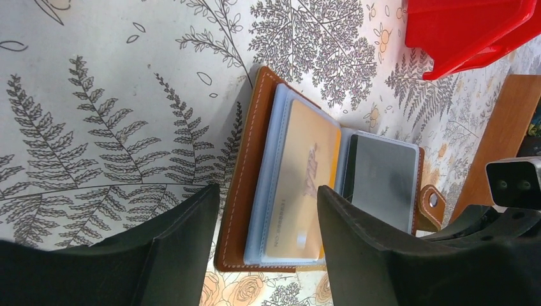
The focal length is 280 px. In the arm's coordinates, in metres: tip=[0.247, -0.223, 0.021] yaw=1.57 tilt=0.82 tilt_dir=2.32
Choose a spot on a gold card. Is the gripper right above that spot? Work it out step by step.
Gold card: at (307, 172)
Spot straight below the gripper: (267, 190)
Offset right in the image ≈ 0.025 m
Offset up in the image ≈ 0.006 m
Image right, in the arm's axes = (cos(yaw), sin(yaw)) = (cos(1.57), sin(1.57)) = (0.001, 1.000)
Image up, in the arm's axes = (-sin(yaw), cos(yaw)) = (-1.000, 0.001)
Move = offset right · image right + offset up · image up = 0.025 · (0.001, 1.000) + 0.006 · (-1.000, 0.001) = (-0.006, 0.025) m
Goal = tip + move = (0.247, -0.223) + (-0.006, 0.025) = (0.241, -0.198) m
Length of the move = √((-0.006)² + 0.025²) = 0.026 m
Lined up (within 0.02 m)? 0.026 ≥ 0.02, so no
